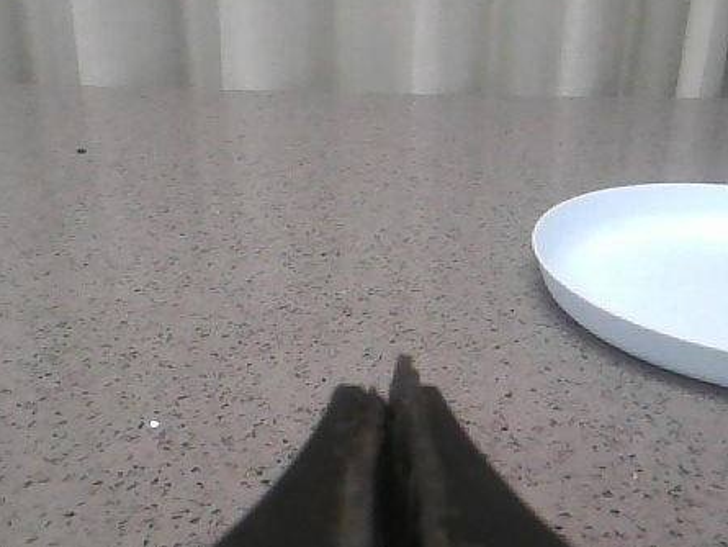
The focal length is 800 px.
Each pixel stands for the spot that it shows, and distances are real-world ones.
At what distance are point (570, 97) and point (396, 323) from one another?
0.47 m

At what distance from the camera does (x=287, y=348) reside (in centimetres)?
30.9

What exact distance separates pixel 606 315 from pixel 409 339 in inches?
2.95

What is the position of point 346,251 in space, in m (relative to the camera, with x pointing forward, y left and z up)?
(0.395, 0.009, 0.011)

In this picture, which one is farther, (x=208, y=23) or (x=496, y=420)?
(x=208, y=23)

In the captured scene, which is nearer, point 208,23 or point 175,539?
point 175,539

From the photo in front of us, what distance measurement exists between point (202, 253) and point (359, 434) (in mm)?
305

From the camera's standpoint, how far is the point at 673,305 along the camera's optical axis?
0.34 metres

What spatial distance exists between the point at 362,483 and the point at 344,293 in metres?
0.26

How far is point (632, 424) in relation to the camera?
0.857 feet

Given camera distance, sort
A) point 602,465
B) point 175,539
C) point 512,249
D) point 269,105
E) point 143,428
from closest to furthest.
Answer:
point 175,539 → point 602,465 → point 143,428 → point 512,249 → point 269,105

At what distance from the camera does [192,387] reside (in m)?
0.28

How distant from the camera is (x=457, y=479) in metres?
0.09

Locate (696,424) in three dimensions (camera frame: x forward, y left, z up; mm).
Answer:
(261, -108, -49)

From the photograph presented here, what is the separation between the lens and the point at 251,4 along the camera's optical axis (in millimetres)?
706

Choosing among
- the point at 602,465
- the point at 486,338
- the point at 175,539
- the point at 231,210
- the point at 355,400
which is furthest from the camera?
the point at 231,210

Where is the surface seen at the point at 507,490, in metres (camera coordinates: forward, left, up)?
(0.090, -0.016, -0.024)

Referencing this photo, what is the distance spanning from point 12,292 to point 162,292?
0.07m

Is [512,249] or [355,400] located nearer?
[355,400]

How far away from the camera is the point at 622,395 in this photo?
0.910ft

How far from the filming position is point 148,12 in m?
0.74

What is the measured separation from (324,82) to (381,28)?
0.241 ft

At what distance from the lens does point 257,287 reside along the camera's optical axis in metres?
0.36
